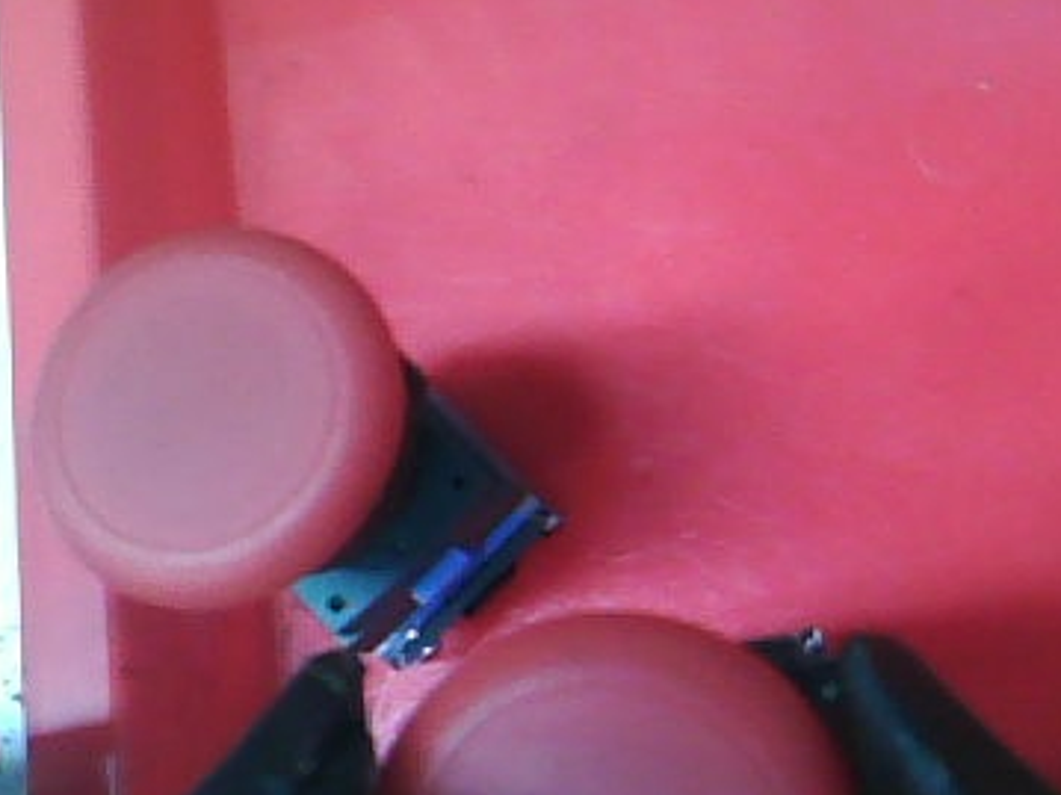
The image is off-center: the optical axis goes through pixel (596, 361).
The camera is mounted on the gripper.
**What are the camera-frame x, y, z coordinates of the red button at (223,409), in centimetres? The axes are x forward, y right, z down.**
14.0, -3.6, 0.5

